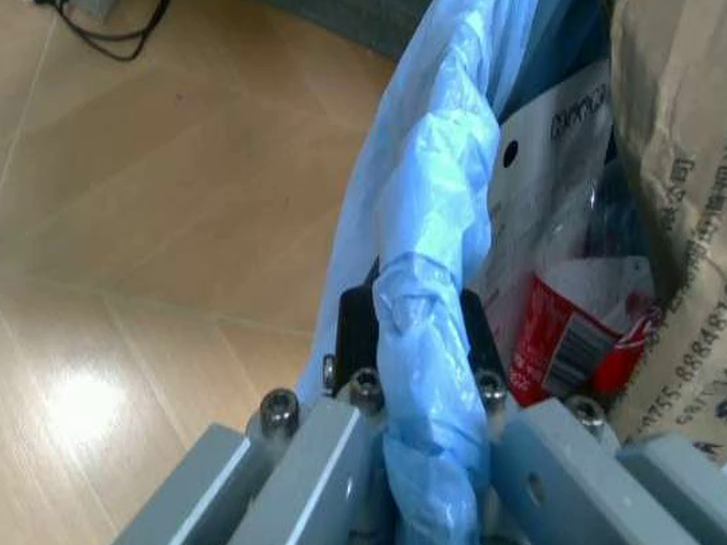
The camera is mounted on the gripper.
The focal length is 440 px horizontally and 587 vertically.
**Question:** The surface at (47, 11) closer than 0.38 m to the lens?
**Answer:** No.

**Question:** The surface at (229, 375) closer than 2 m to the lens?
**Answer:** Yes.

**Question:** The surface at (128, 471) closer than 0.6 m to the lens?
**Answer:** No.

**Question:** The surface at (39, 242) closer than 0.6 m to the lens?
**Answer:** No.

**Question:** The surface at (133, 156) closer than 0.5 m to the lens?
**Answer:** No.

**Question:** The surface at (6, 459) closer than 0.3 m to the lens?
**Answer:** No.

